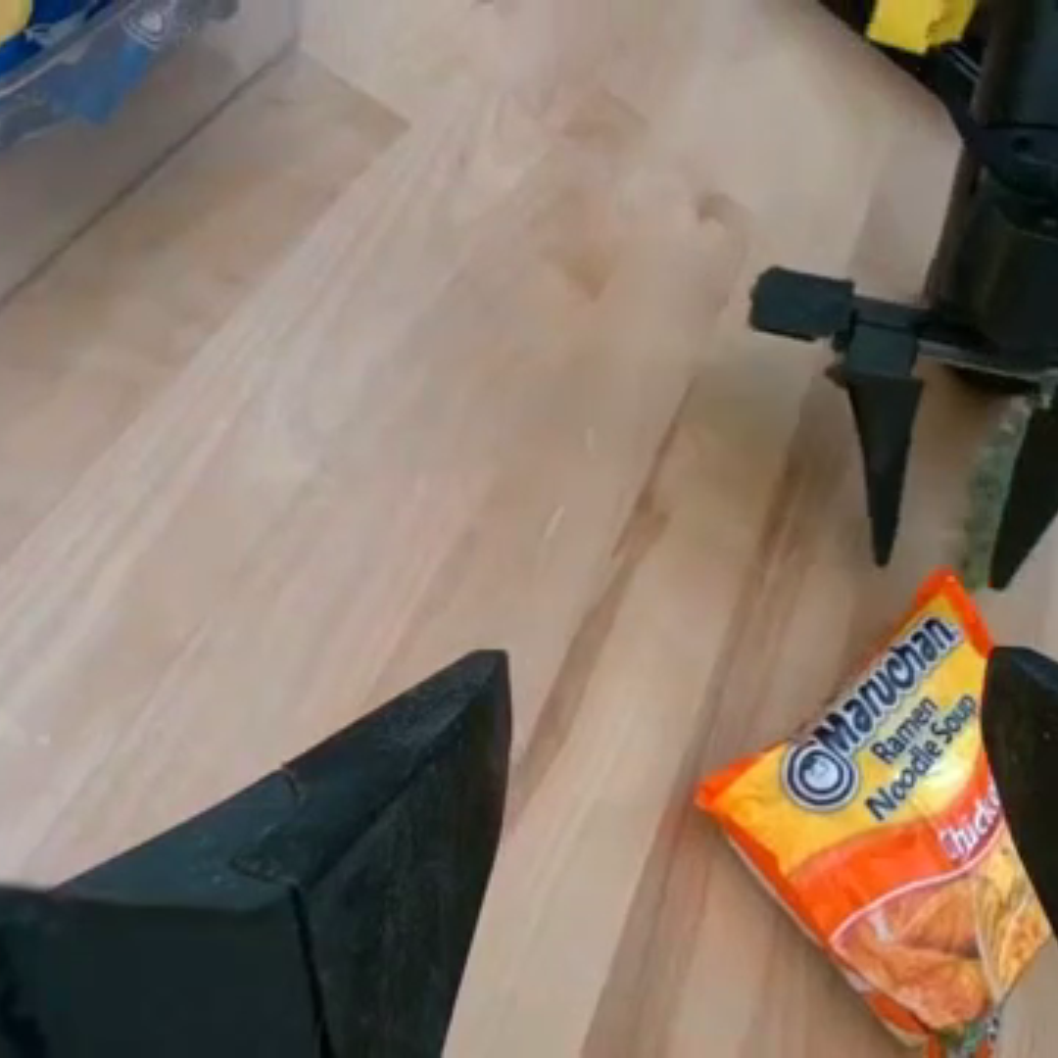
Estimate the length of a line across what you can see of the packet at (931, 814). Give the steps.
Actual size ≈ 9.6 cm
Edges: (835, 702), (1041, 944)
Apparent size = √((1041 - 835)² + (944 - 702)²) = 318 px
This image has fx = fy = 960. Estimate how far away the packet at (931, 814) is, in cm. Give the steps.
Distance = focal length × actual size / apparent size = 960 × 9.6 / 318 = 29.0 cm
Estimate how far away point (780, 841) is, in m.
0.274
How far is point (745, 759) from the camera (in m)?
0.285
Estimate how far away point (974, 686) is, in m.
0.326
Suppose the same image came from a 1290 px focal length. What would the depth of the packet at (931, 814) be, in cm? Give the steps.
Distance = focal length × actual size / apparent size = 1290 × 9.6 / 318 = 38.9 cm
